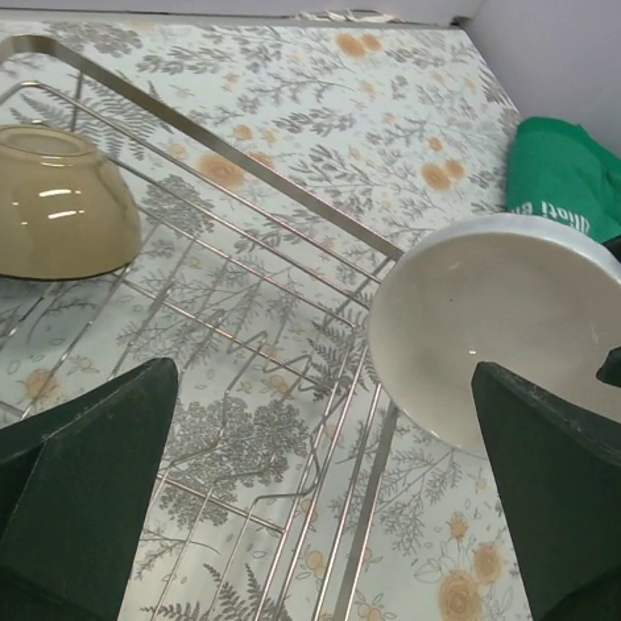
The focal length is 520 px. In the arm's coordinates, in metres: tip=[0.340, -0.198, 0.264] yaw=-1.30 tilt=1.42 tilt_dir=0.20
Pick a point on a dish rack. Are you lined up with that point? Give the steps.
Dish rack: pixel (185, 301)
Spot straight below the gripper: (161, 501)
Offset right in the picture: about -0.008 m (measured parallel to the ground, though from here the point appears right of the landing spot)
Offset up in the picture: about 0.147 m
Picture right, in the arm's axes = (cos(yaw), sin(yaw)) = (cos(-1.30), sin(-1.30)) = (0.267, -0.964)
Picture up, in the arm's axes = (-sin(yaw), cos(yaw)) = (0.964, 0.267)
Move = offset right * picture right + offset up * picture up = -0.008 * (0.267, -0.964) + 0.147 * (0.964, 0.267) = (0.140, 0.047) m
New position = tip + move = (0.340, -0.198) + (0.140, 0.047) = (0.480, -0.151) m
Length of the move = sqrt(0.140^2 + 0.047^2) = 0.148 m
Lined up (within 0.02 m)? 0.148 >= 0.02, so no
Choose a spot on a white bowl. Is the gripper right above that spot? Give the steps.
White bowl: pixel (518, 292)
Spot straight below the gripper: (161, 501)
Offset right in the picture: about 0.094 m
Offset up in the picture: about 0.059 m
Picture right, in the arm's axes = (cos(yaw), sin(yaw)) = (cos(-1.30), sin(-1.30)) = (0.267, -0.964)
Picture up, in the arm's axes = (-sin(yaw), cos(yaw)) = (0.964, 0.267)
Move = offset right * picture right + offset up * picture up = 0.094 * (0.267, -0.964) + 0.059 * (0.964, 0.267) = (0.082, -0.075) m
New position = tip + move = (0.340, -0.198) + (0.082, -0.075) = (0.422, -0.273) m
Length of the move = sqrt(0.082^2 + (-0.075)^2) = 0.111 m
Lined up (within 0.02 m)? 0.111 >= 0.02, so no
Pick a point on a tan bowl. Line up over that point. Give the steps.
Tan bowl: pixel (32, 205)
Spot straight below the gripper: (161, 501)
Offset right in the picture: about -0.108 m
Offset up in the picture: about 0.118 m
Picture right, in the arm's axes = (cos(yaw), sin(yaw)) = (cos(-1.30), sin(-1.30)) = (0.267, -0.964)
Picture up, in the arm's axes = (-sin(yaw), cos(yaw)) = (0.964, 0.267)
Move = offset right * picture right + offset up * picture up = -0.108 * (0.267, -0.964) + 0.118 * (0.964, 0.267) = (0.085, 0.136) m
New position = tip + move = (0.340, -0.198) + (0.085, 0.136) = (0.425, -0.062) m
Length of the move = sqrt(0.085^2 + 0.136^2) = 0.160 m
Lined up to begin with (within 0.02 m)? 0.160 >= 0.02, so no
